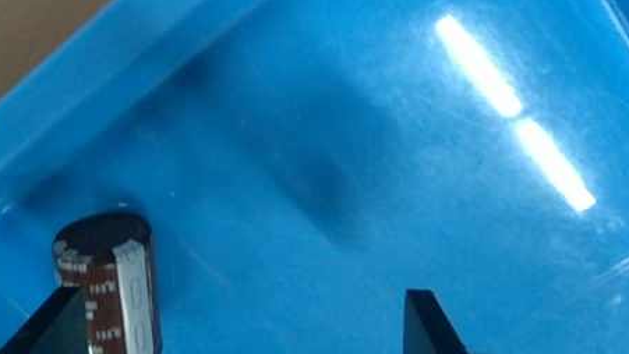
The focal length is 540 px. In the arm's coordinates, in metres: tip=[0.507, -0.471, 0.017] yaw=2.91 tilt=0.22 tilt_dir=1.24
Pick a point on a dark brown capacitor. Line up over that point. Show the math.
Dark brown capacitor: pixel (109, 297)
Where the gripper would land: (250, 277)
Gap right in the image ≈ -0.039 m
Gap up in the image ≈ 0.011 m, after correcting for the viewing angle (in raw pixels, the point is below the landing spot)
Image right, in the arm's axes = (cos(yaw), sin(yaw)) = (cos(2.91), sin(2.91)) = (-0.973, 0.230)
Image up, in the arm's axes = (-sin(yaw), cos(yaw)) = (-0.230, -0.973)
Move = gap right × image right + gap up × image up = -0.039 × (-0.973, 0.230) + 0.011 × (-0.230, -0.973) = (0.035, -0.020) m
Goal = tip + move = (0.507, -0.471) + (0.035, -0.020) = (0.542, -0.491) m
Length of the move = √(0.035² + (-0.020)²) = 0.040 m
Lined up already (within 0.02 m)? 0.040 ≥ 0.02, so no
